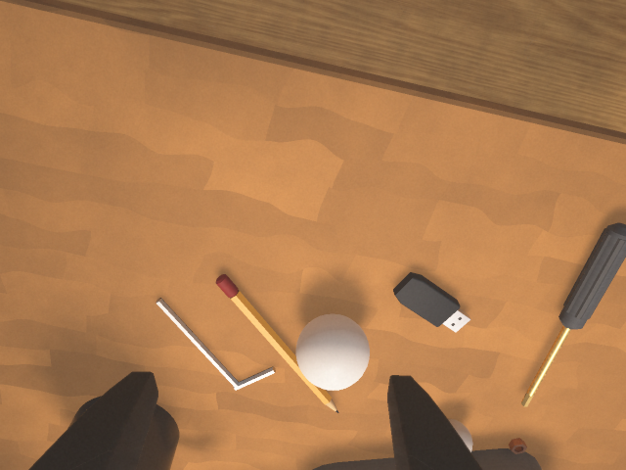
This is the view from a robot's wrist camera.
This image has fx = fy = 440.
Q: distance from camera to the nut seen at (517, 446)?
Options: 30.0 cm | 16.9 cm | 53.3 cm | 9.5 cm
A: 30.0 cm
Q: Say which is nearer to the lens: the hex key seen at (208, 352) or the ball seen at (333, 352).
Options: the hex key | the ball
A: the ball
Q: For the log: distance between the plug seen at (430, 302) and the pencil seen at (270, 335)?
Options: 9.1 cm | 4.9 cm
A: 9.1 cm
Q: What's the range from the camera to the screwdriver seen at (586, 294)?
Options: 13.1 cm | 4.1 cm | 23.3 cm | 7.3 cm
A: 23.3 cm
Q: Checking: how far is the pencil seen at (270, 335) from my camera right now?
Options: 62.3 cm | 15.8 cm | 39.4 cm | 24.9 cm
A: 24.9 cm
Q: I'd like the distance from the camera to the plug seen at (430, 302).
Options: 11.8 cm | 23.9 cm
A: 23.9 cm
